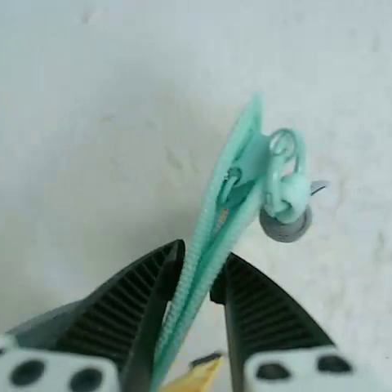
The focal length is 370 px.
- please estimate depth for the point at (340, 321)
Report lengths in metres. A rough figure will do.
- 0.28 m
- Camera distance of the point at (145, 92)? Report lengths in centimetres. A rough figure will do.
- 34 cm
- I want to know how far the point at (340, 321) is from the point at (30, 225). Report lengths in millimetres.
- 283 mm
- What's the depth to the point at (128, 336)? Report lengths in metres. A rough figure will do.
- 0.09 m
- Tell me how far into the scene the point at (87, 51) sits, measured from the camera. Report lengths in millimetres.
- 362 mm
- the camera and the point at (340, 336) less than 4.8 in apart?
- No
